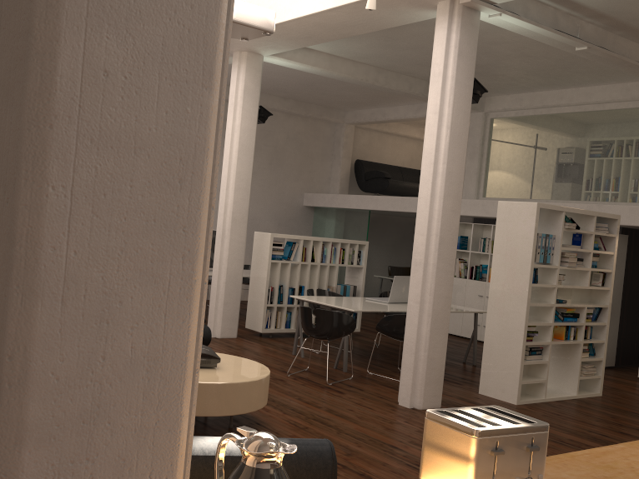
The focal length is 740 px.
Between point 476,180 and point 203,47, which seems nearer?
point 203,47

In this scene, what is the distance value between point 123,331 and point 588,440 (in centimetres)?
810

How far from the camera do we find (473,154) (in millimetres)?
16825

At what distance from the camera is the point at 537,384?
1047 centimetres

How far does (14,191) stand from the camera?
1.37m

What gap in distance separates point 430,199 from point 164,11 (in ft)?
25.5

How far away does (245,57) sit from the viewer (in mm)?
12716

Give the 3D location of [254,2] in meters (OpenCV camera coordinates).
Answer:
(-1.00, -3.61, 11.19)

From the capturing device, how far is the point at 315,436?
7.44 meters

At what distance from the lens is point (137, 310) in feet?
4.87

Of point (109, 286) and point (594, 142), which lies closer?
point (109, 286)

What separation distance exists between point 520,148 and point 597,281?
18.0ft

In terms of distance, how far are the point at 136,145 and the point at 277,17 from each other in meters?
9.70

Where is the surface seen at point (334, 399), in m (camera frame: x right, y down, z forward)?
(0.18, 1.98, 9.15)

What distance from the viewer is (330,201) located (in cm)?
1922

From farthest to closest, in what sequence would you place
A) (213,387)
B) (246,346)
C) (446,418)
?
(246,346) → (213,387) → (446,418)

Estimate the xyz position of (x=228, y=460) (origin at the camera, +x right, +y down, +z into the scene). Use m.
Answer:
(-0.40, 0.96, 3.19)

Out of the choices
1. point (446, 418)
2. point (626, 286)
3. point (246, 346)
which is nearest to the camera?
point (446, 418)

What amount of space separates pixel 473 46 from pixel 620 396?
5.85 meters

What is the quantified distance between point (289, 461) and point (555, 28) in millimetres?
8553

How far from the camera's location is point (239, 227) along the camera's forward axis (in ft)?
42.3

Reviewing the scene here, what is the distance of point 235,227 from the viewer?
12.8 meters
